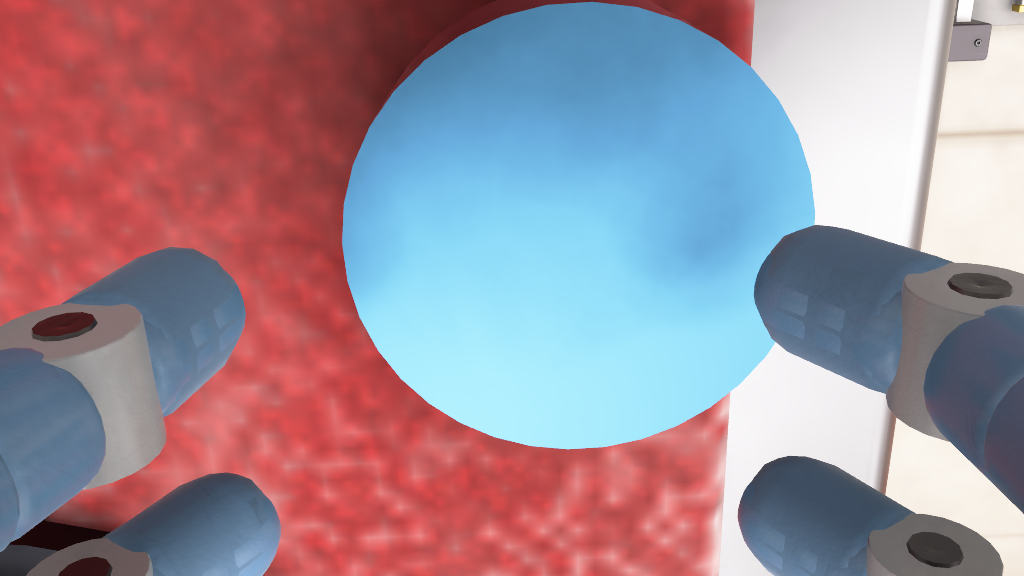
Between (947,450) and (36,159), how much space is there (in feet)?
4.309

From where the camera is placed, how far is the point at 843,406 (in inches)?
9.60

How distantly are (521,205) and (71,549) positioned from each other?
0.093 m

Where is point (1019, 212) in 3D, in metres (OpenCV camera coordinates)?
(0.634, -0.094, 1.142)

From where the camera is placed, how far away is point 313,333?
0.720 feet

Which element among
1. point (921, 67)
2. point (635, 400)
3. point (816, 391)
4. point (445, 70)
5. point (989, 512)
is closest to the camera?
point (445, 70)

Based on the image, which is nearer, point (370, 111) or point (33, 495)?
point (33, 495)

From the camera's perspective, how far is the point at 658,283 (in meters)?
0.178

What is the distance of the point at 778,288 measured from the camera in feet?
0.391

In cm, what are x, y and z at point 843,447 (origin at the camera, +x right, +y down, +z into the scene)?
(9.0, 4.3, 24.9)

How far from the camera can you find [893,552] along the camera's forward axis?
4.64 inches

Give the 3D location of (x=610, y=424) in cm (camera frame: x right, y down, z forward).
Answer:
(2.0, 2.8, 19.0)

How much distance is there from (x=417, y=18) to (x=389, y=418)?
9.7cm

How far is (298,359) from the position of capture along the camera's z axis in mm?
222

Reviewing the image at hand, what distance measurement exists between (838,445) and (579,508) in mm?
73

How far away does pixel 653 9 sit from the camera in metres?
0.165

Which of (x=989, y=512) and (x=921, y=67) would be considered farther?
(x=989, y=512)

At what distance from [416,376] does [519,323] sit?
24 mm

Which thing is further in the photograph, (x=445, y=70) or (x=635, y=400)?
(x=635, y=400)

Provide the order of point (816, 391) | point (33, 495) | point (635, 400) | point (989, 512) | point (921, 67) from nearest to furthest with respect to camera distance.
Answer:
point (33, 495) < point (635, 400) < point (921, 67) < point (816, 391) < point (989, 512)

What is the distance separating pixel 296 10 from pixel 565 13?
0.064 metres

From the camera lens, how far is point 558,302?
179 mm

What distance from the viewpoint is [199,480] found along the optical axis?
0.449 feet
